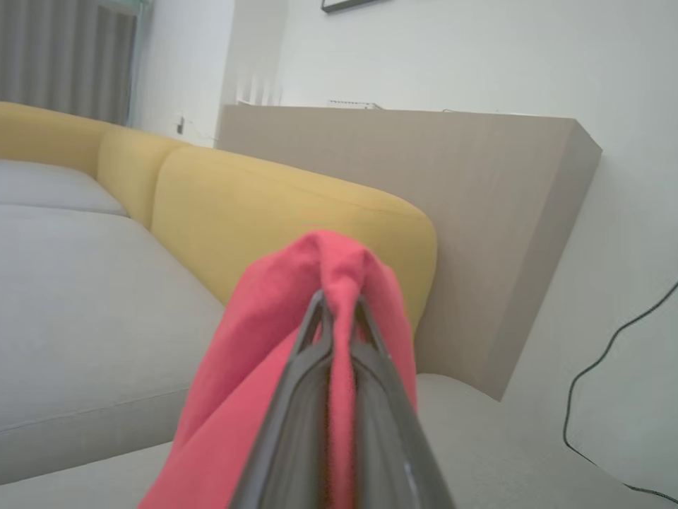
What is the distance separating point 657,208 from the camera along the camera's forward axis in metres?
0.707

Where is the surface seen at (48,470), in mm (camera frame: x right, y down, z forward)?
(-344, 255, 376)

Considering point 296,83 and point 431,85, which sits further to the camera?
point 296,83

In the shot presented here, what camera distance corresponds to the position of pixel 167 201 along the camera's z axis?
4.077 ft

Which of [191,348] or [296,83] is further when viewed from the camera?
[296,83]

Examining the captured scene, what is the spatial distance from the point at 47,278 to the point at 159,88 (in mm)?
2153

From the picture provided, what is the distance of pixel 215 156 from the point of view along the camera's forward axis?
1.115 meters

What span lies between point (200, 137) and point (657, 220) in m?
1.871

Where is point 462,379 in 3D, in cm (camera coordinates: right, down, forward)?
(27.5, 28.0, 75.7)

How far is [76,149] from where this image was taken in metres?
2.155

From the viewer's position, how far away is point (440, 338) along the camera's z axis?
797 millimetres

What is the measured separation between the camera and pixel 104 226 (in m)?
1.085

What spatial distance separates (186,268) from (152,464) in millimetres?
801

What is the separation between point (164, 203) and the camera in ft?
4.112

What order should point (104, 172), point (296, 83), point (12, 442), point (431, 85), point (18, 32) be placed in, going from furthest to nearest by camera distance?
1. point (18, 32)
2. point (104, 172)
3. point (296, 83)
4. point (431, 85)
5. point (12, 442)

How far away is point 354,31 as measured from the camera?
4.599 feet

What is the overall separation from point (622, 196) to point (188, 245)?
113.9cm

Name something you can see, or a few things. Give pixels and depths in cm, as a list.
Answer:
- garment [280,319]: 12.6 cm
- beige panel [448,176]: 80.4 cm
